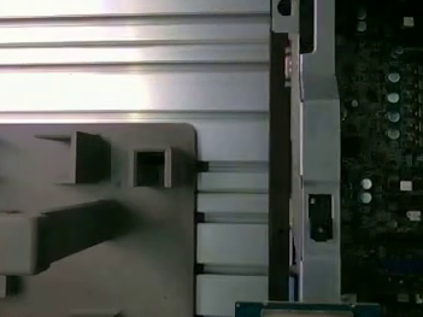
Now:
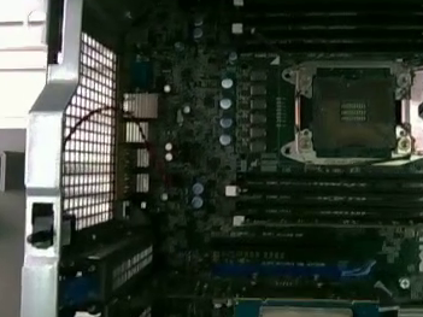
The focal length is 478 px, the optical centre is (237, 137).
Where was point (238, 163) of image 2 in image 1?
[403, 158]
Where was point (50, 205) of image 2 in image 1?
[328, 197]
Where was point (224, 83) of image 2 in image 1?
[391, 77]
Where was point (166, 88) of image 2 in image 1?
hidden
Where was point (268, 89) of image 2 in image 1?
out of view
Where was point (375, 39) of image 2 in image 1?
out of view
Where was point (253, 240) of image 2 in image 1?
out of view
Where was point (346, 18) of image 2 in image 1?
out of view
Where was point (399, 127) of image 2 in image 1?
out of view
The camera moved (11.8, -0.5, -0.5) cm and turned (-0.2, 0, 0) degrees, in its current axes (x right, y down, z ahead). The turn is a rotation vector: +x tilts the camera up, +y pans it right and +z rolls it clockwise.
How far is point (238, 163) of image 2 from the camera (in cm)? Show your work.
In image 1: (403, 158)
Lens distortion: small
Without the rotation = (403, 158) rotated by (0.2, 0, 0) degrees = (403, 156)
Shift in x = 403 - 238 = 165 px
Pixels from centre = 403 - 237 = 166 px
Depth = (focal length * move right - pixels from centre * move ahead) / shift = (478 * 11.8 - 166 * (-0.5)) / 165 = (5640.4 - (-83)) / 165 = 5723.4 / 165 = 34.7 cm
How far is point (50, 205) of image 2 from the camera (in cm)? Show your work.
In image 1: (328, 197)
Lens distortion: small
Without the rotation = (328, 197) rotated by (0.2, 0, 0) degrees = (328, 195)
Shift in x = 328 - 50 = 278 px
Pixels from centre = 328 - 237 = 91 px
Depth = (focal length * move right - pixels from centre * move ahead) / shift = (478 * 11.8 - 91 * (-0.5)) / 278 = (5640.4 - (-45.5)) / 278 = 5685.9 / 278 = 20.5 cm
